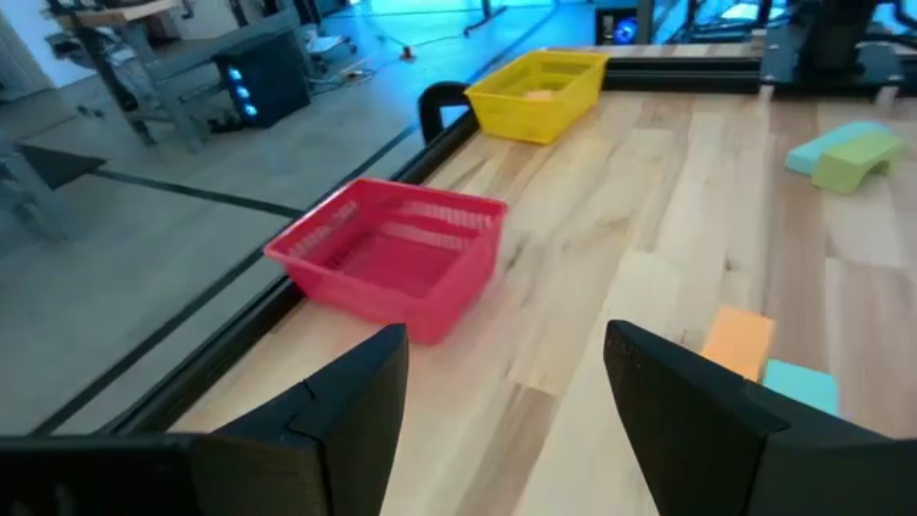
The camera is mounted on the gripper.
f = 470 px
1. Moving the light blue bar block located at <804, 384> the greatest distance sideways to touch a side border, which border, right or left, would it touch?
left
2. If depth keying removed only the more distant of the orange block located at <737, 346> and the green block located at <861, 156>, would the green block located at <861, 156> stay in the picture?
no
